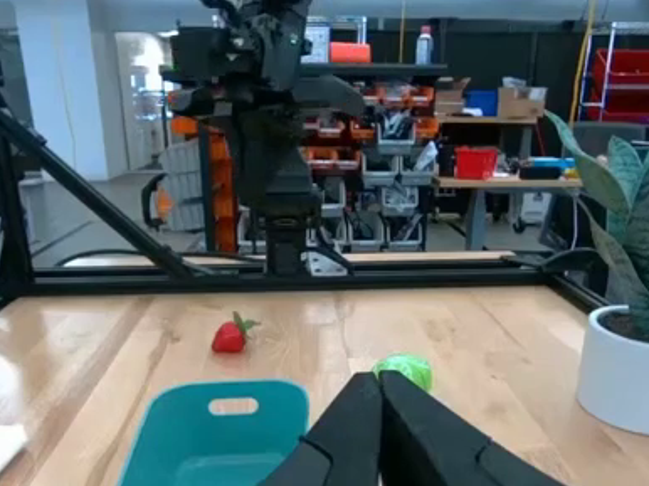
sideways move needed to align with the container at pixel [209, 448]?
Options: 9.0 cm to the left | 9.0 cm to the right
9.0 cm to the left
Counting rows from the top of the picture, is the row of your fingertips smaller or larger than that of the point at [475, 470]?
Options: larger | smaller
smaller
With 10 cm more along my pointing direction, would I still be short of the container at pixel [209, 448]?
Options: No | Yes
Yes
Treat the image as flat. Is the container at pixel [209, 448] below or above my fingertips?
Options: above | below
below
